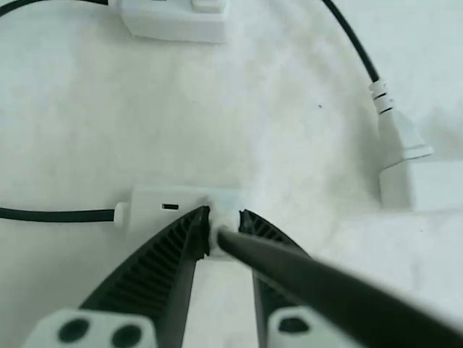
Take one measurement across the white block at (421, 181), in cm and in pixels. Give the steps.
True size ≈ 2.1 cm
Edges: (421, 159), (421, 211)
Size in the image = 211 - 159 = 52 px
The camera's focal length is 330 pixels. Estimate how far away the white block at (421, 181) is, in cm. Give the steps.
Depth = focal length × true size / size in the image = 330 × 2.1 / 52 = 13.3 cm
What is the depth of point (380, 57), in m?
0.165
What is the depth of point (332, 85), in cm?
16.3
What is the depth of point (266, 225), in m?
0.121
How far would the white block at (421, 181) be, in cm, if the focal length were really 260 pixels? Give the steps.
Depth = focal length × true size / size in the image = 260 × 2.1 / 52 = 10.5 cm
